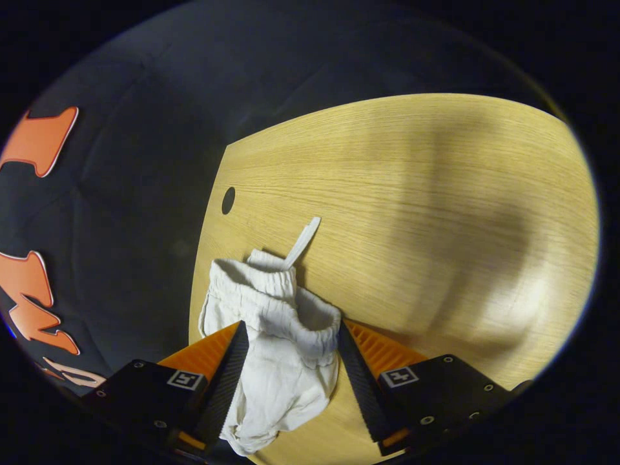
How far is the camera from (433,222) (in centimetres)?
10.6

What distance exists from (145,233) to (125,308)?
239 millimetres

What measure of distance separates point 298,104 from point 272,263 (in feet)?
1.471

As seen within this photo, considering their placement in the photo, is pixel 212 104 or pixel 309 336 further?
pixel 212 104

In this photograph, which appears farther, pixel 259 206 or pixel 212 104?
pixel 212 104

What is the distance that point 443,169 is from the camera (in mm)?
103

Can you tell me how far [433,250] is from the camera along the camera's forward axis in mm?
103

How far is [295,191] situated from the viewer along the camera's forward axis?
0.205 metres

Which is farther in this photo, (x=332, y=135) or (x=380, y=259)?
(x=332, y=135)

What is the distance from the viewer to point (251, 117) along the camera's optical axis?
0.426m

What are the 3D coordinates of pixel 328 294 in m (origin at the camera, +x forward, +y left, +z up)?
(0.153, -0.015, -0.052)

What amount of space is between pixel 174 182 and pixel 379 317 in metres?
0.482

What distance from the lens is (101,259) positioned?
0.961 feet

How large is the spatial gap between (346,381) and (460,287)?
109mm

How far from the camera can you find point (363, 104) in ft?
0.496

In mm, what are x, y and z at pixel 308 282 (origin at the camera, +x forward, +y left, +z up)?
(171, 1, -46)

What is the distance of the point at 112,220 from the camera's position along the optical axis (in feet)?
0.992
